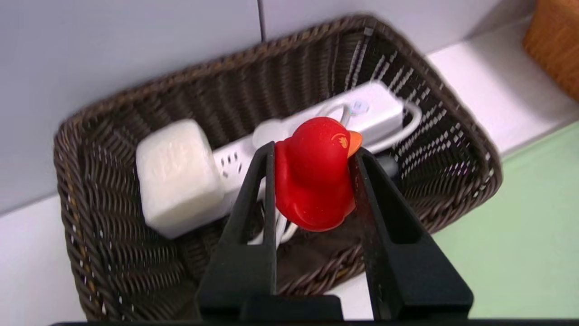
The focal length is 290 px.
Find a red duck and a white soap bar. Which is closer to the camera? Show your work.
Red duck: at (314, 195), depth ≈ 12.0 cm
White soap bar: at (182, 188), depth ≈ 22.0 cm
Depths: 12.0 < 22.0
Closer to the camera: red duck
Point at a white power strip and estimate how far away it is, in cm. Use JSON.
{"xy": [374, 111], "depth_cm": 24.7}
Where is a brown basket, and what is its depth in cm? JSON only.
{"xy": [137, 270], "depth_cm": 20.9}
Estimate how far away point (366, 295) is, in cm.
26.4
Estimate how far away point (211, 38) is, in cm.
23.3
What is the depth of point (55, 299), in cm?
26.8
